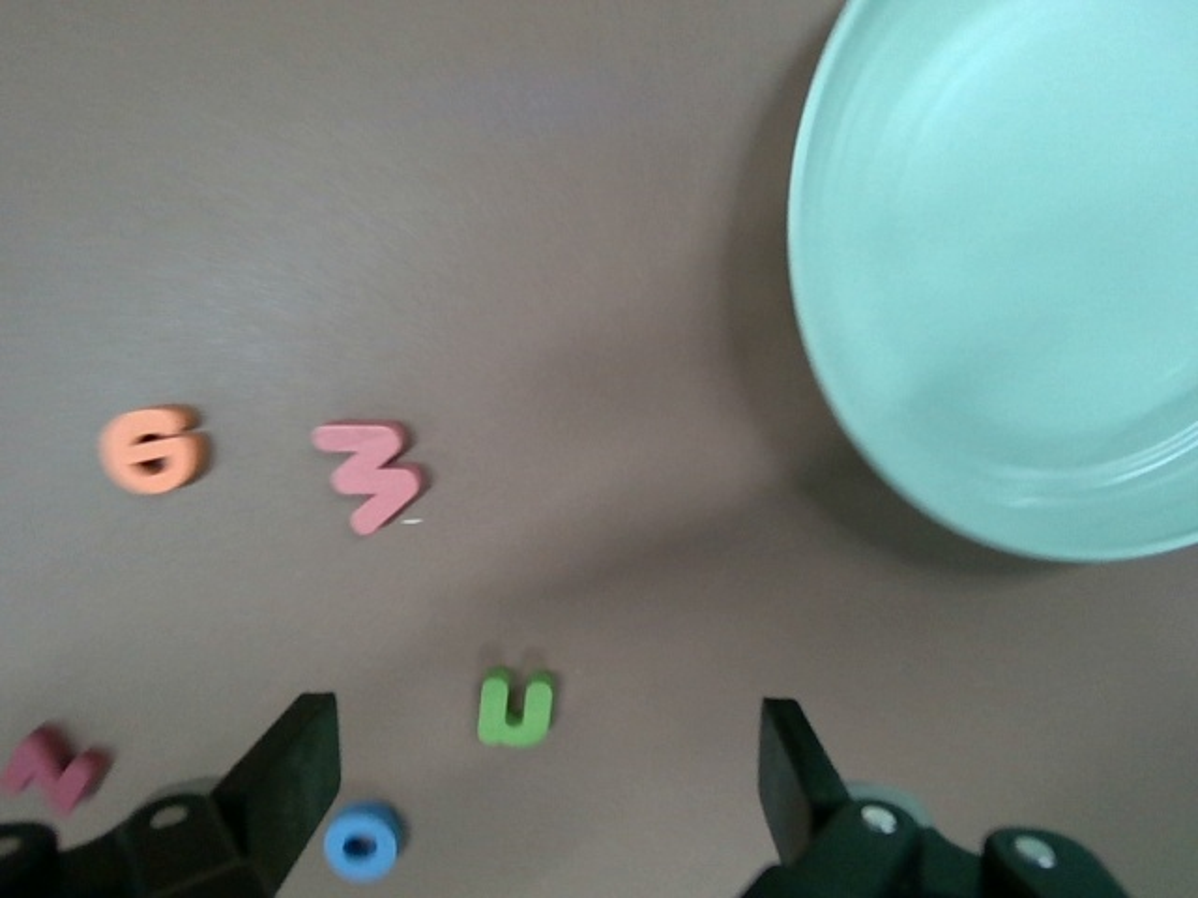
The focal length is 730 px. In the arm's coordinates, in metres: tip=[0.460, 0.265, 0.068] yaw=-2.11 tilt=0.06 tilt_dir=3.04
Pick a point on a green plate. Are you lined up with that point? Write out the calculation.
Green plate: at (996, 178)
Spot straight below the gripper: (562, 596)
Gap right in the image ≈ 0.130 m
Gap up in the image ≈ 0.128 m
Image right, in the arm's axes = (cos(yaw), sin(yaw)) = (cos(-2.11), sin(-2.11)) = (-0.513, -0.858)
Image up, in the arm's axes = (-sin(yaw), cos(yaw)) = (0.858, -0.513)
Move = gap right × image right + gap up × image up = 0.130 × (-0.513, -0.858) + 0.128 × (0.858, -0.513) = (0.043, -0.177) m
New position = tip + move = (0.460, 0.265) + (0.043, -0.177) = (0.503, 0.088) m
Distance to move = √(0.043² + (-0.177)²) = 0.182 m
Lined up (within 0.02 m)? 0.182 ≥ 0.02, so no
